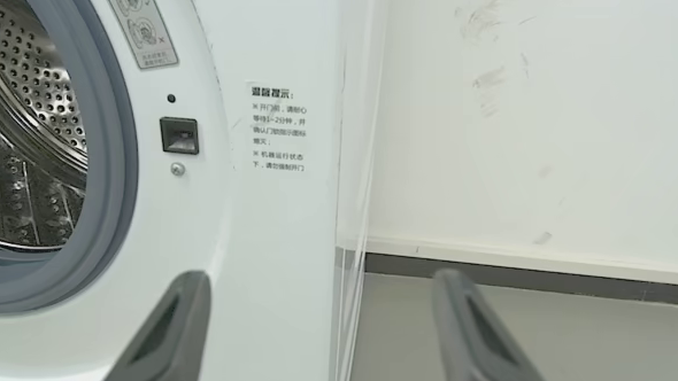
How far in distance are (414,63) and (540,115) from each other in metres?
0.21

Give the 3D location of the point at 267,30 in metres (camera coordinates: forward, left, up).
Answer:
(0.290, 0.036, 0.079)

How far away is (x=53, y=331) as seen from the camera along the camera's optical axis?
1.425 ft

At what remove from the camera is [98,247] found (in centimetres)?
38.6

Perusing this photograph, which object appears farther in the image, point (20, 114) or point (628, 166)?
point (628, 166)

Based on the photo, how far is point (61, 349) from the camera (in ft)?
1.45

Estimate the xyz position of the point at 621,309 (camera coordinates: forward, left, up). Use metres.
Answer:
(0.986, -0.490, -0.207)

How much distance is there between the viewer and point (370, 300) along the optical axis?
98.5 cm

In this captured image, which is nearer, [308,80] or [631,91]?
[308,80]

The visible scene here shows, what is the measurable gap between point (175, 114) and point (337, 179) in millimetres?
104

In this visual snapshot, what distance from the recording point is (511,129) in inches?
35.83

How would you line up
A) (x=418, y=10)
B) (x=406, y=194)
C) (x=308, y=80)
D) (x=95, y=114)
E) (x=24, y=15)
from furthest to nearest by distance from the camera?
(x=406, y=194)
(x=418, y=10)
(x=24, y=15)
(x=95, y=114)
(x=308, y=80)

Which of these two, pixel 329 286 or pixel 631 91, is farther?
pixel 631 91

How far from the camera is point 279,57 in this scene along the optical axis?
296mm

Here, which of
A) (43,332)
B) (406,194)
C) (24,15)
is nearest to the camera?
(43,332)

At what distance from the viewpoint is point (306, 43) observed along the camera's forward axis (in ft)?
0.95

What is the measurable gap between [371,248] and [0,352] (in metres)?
0.68

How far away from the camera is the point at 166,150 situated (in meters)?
0.35

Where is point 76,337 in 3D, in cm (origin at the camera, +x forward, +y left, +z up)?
(43.5, 21.2, -11.8)

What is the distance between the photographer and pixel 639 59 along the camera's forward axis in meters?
0.84

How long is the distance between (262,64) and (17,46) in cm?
61.0

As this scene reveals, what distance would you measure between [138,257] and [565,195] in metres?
0.75

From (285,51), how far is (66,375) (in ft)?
1.12
